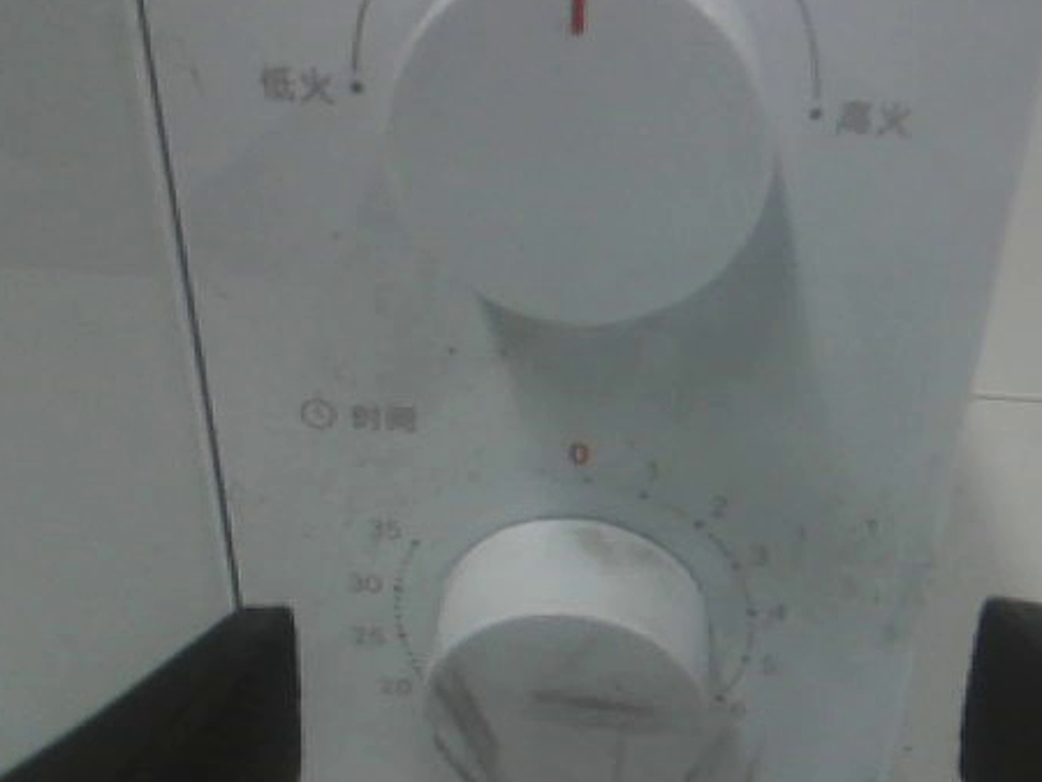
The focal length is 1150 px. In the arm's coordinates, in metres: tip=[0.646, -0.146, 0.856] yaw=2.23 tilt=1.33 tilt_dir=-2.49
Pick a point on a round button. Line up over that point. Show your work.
Round button: pixel (580, 142)
Going straight down, the gripper lands: below the image
Gap right in the image ≈ -0.009 m
Gap up in the image ≈ 0.021 m
Image right, in the arm's axes = (cos(yaw), sin(yaw)) = (cos(2.23), sin(2.23)) = (-0.612, 0.790)
Image up, in the arm's axes = (-sin(yaw), cos(yaw)) = (-0.790, -0.612)
Move = gap right × image right + gap up × image up = -0.009 × (-0.612, 0.790) + 0.021 × (-0.790, -0.612) = (-0.011, -0.020) m
New position = tip + move = (0.646, -0.146) + (-0.011, -0.020) = (0.635, -0.166) m
Distance to move = √((-0.011)² + (-0.020)²) = 0.023 m
Lined up to begin with (within 0.02 m)? 0.023 ≥ 0.02, so no
